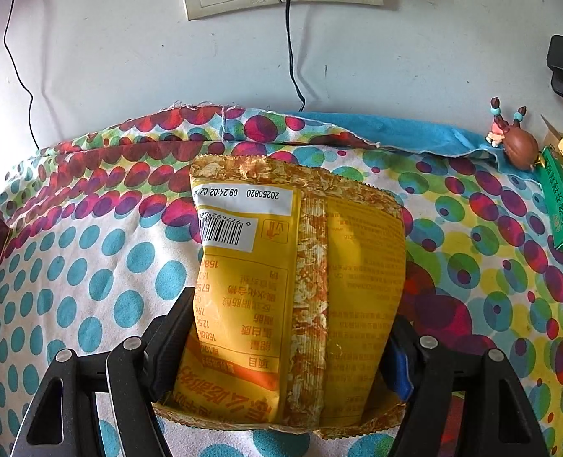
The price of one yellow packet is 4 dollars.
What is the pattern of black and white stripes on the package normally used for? Scanning to identify the product
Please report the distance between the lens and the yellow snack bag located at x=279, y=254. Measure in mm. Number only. 89
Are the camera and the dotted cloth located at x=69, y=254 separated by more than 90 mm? Yep.
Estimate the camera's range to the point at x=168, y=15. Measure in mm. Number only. 159
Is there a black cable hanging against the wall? Yes, there is.
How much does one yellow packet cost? One yellow packet costs 4 dollars.
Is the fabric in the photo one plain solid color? No, it isn't.
